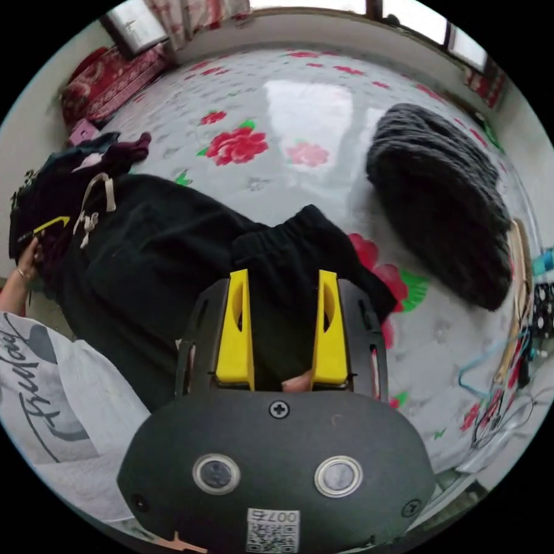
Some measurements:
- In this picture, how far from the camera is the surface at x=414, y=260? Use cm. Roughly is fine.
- 25 cm
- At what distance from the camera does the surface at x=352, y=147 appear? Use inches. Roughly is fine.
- 12 in
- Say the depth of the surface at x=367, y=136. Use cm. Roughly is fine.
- 31 cm
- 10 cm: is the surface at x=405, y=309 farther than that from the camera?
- yes
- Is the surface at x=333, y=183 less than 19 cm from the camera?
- no
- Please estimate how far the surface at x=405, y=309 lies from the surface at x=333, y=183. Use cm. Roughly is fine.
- 26 cm
